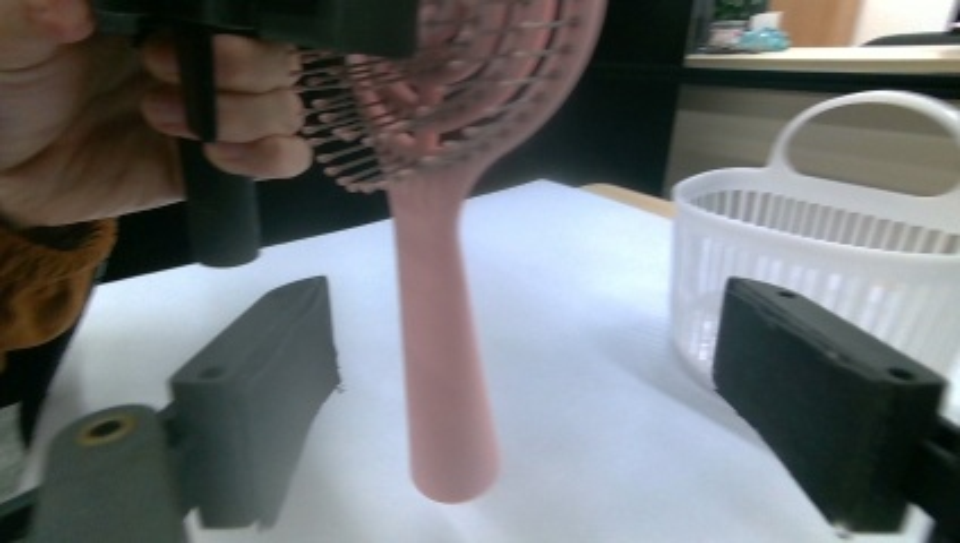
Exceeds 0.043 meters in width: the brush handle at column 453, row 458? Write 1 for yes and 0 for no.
0

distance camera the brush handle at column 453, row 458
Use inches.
The brush handle at column 453, row 458 sits about 5.6 inches away.

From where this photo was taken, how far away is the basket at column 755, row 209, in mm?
About 296 millimeters.

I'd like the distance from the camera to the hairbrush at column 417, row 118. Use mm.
About 107 millimeters.

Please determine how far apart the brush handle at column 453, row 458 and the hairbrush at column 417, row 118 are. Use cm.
Straight line: 9.4 centimeters.

